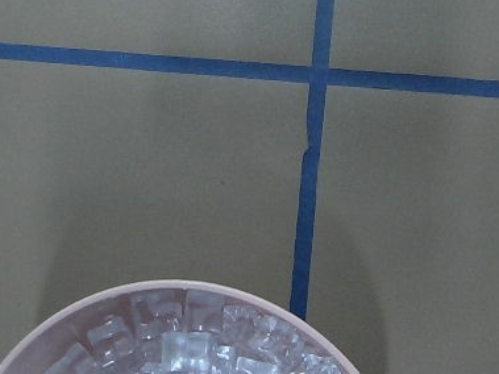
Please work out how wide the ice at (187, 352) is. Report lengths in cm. Somewhere near 2.4 cm.
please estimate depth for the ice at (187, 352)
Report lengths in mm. I'd say 288 mm.
